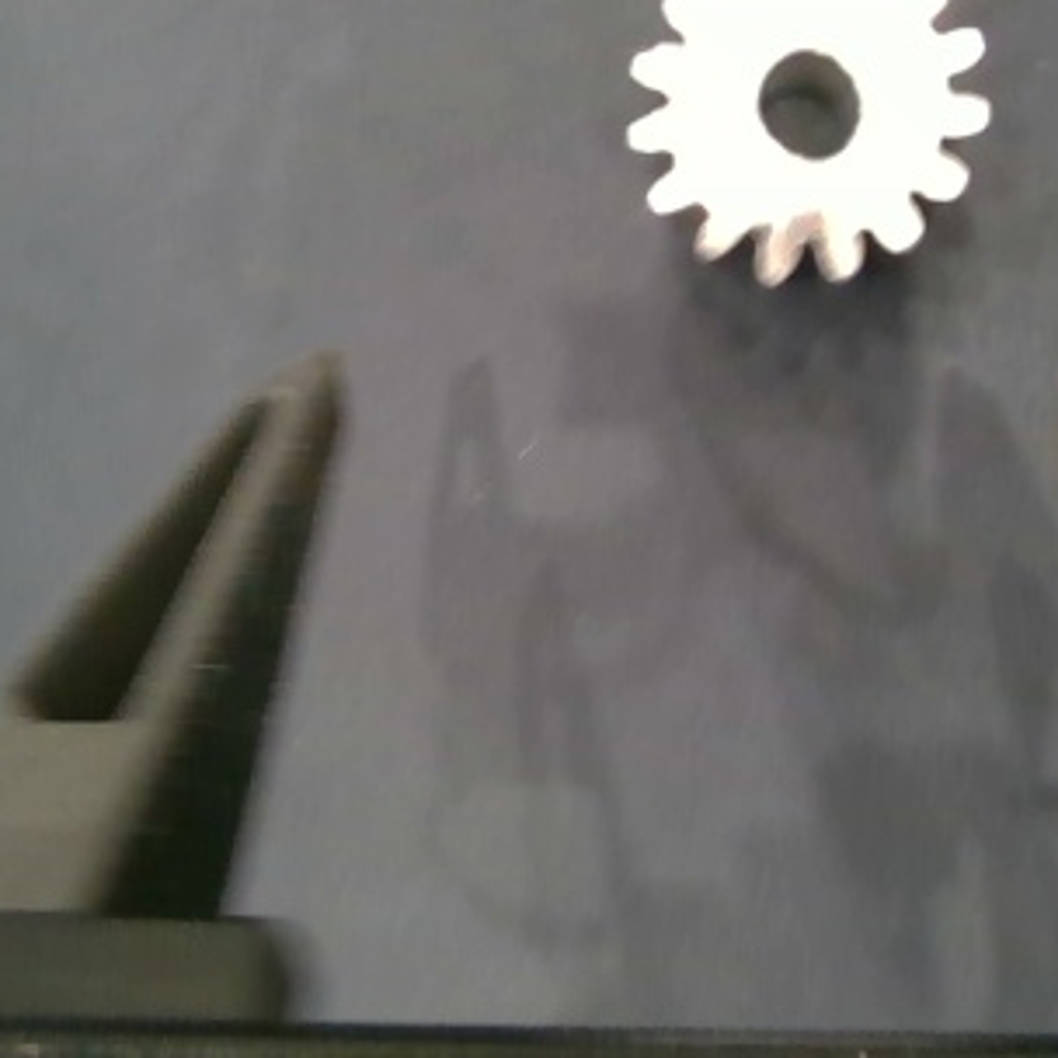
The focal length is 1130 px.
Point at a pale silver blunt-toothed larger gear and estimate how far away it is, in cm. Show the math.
Position in the image: (805, 26)
Edges: (651, 113), (974, 96)
Apparent size = √((974 − 651)² + (113 − 96)²) = 323 px
True size ≈ 4.6 cm
Depth = focal length × true size / apparent size = 1130 × 4.6 / 323 = 16.1 cm
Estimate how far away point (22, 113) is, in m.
0.207
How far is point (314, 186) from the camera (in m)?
0.203
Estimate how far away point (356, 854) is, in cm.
21.9
